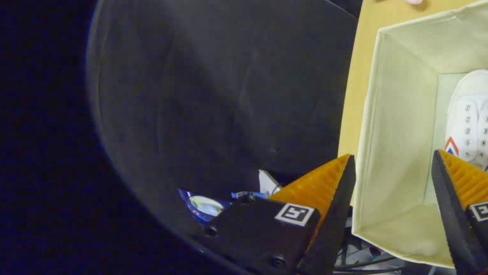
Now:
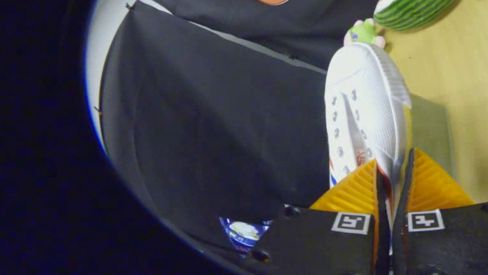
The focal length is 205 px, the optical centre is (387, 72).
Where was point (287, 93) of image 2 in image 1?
[286, 26]
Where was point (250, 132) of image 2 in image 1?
[228, 73]
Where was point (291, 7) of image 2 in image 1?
out of view
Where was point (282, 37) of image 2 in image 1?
out of view
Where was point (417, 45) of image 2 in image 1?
out of view
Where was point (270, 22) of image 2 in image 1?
out of view
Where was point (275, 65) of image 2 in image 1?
out of view
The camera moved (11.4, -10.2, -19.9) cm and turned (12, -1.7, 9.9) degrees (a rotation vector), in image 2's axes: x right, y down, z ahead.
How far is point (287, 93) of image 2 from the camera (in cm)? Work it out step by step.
Match in image 1: (286, 26)
Lens distortion: too large to triangulate
Depth ≈ 93.1 cm
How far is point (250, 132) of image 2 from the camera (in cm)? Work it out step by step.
Match in image 1: (228, 73)
Lens distortion: too large to triangulate
Depth ≈ 74.7 cm
